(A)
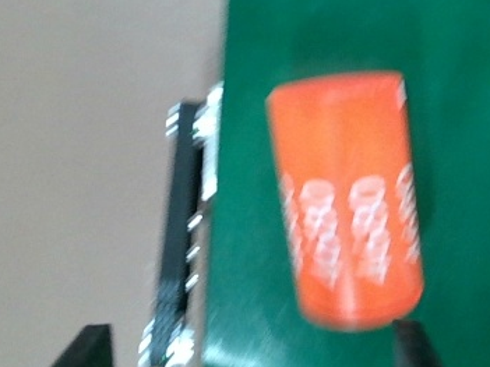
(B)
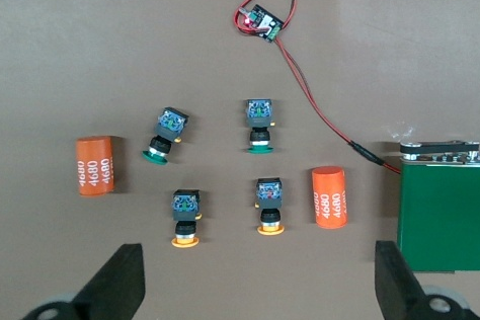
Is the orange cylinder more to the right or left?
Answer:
right
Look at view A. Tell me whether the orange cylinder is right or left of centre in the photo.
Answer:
right
